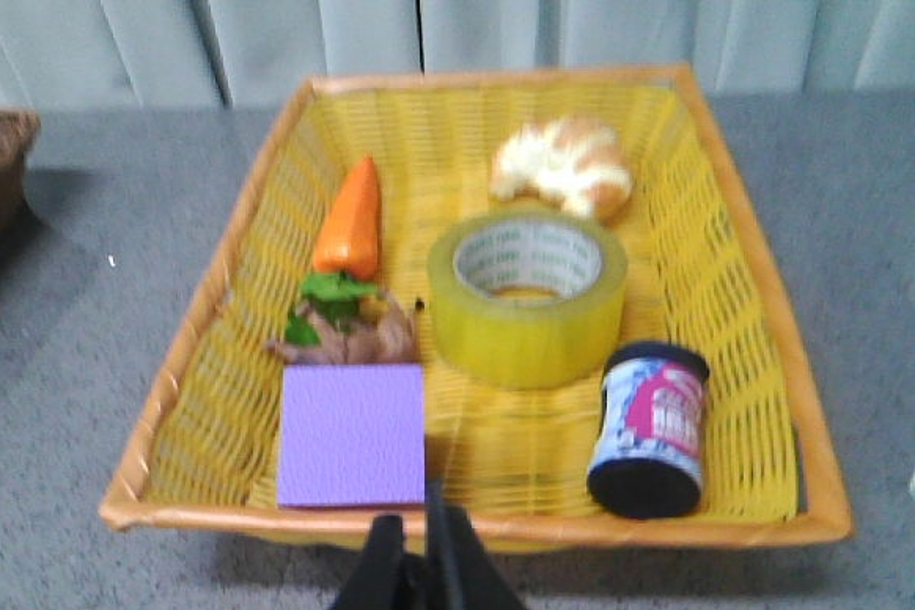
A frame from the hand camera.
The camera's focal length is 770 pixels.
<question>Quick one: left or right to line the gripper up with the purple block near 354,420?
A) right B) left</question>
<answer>B)</answer>
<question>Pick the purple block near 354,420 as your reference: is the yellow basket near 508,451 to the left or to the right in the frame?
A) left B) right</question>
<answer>B)</answer>
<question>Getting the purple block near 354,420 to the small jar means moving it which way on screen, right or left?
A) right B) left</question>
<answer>A)</answer>
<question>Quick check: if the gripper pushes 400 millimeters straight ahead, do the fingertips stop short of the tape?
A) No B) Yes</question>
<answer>A)</answer>
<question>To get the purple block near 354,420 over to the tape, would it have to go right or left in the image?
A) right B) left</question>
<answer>A)</answer>
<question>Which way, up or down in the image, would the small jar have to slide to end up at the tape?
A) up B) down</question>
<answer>A)</answer>
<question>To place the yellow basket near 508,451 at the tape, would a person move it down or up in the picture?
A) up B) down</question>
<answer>A)</answer>
